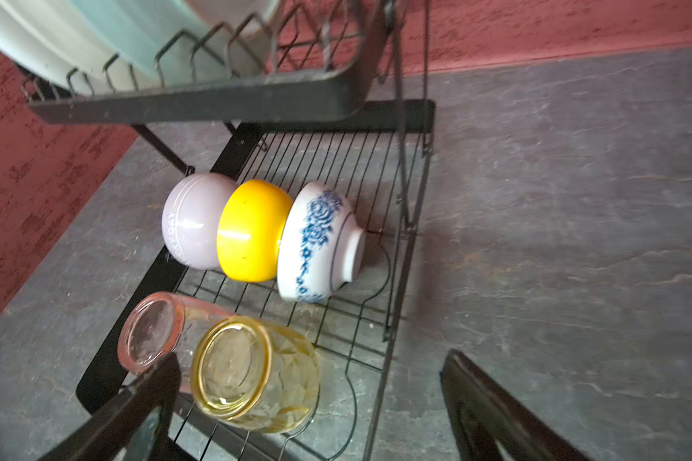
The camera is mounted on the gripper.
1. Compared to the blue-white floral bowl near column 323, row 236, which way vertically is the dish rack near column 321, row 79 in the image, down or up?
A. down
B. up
B.
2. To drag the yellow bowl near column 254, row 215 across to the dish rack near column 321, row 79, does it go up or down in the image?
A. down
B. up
B.
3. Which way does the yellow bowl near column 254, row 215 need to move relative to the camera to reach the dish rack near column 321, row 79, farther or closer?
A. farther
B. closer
B.
